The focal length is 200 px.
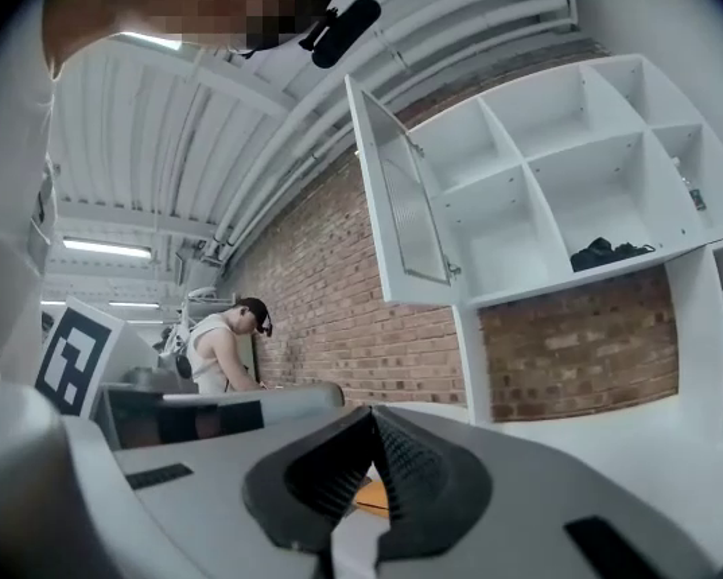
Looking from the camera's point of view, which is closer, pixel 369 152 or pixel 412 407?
pixel 369 152

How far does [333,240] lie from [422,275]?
1.056 m

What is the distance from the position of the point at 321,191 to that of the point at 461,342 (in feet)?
4.861

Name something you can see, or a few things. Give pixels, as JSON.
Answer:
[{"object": "white wall cabinet", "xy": [583, 194]}, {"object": "person", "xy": [217, 348]}]

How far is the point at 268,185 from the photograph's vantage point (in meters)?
1.535

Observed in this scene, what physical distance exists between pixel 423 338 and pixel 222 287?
358.2cm

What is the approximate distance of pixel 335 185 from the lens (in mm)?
1398

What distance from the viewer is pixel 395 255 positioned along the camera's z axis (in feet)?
1.049

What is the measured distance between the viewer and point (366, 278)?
1.114 meters

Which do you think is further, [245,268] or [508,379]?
[245,268]

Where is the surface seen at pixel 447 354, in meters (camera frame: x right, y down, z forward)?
(0.363, 0.272, 0.785)

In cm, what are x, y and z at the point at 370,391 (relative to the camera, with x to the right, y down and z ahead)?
(4.8, 54.8, 101.5)

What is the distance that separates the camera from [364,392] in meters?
1.043

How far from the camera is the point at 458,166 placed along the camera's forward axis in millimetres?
750

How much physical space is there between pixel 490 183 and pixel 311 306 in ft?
4.090

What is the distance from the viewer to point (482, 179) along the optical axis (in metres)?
0.474

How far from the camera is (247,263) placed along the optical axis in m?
2.423

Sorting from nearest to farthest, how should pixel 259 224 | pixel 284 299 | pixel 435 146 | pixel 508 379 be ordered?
pixel 508 379, pixel 435 146, pixel 284 299, pixel 259 224
